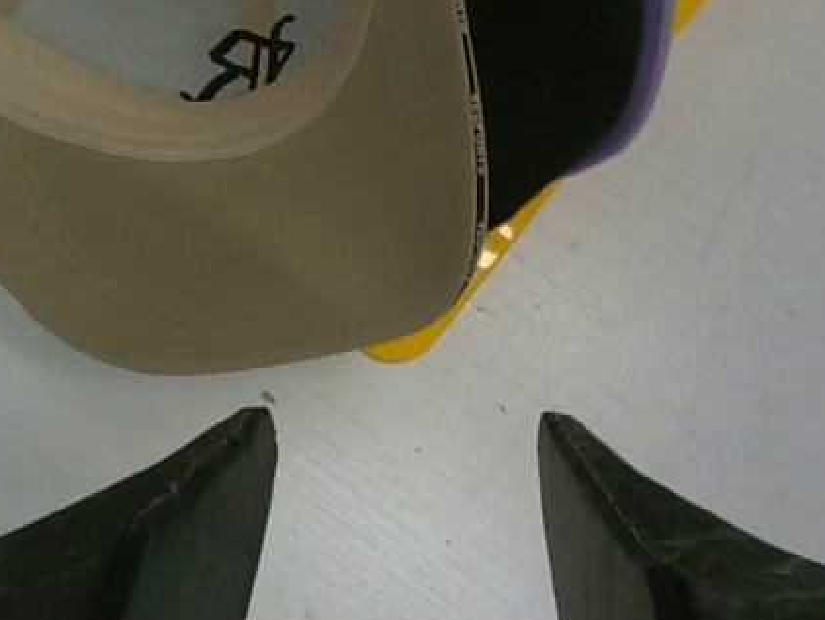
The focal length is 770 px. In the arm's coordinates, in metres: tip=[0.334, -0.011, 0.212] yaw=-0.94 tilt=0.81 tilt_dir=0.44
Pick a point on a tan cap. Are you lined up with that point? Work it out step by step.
Tan cap: at (286, 220)
Spot straight below the gripper: (349, 358)
Offset right in the image ≈ -0.021 m
Offset up in the image ≈ 0.048 m
Image right, in the arm's axes = (cos(yaw), sin(yaw)) = (cos(-0.94), sin(-0.94)) = (0.590, -0.808)
Image up, in the arm's axes = (-sin(yaw), cos(yaw)) = (0.808, 0.590)
Move = offset right · image right + offset up · image up = -0.021 · (0.590, -0.808) + 0.048 · (0.808, 0.590) = (0.026, 0.045) m
New position = tip + move = (0.334, -0.011) + (0.026, 0.045) = (0.360, 0.034) m
Distance to move = √(0.026² + 0.045²) = 0.052 m
Lined up (within 0.02 m)? 0.052 ≥ 0.02, so no
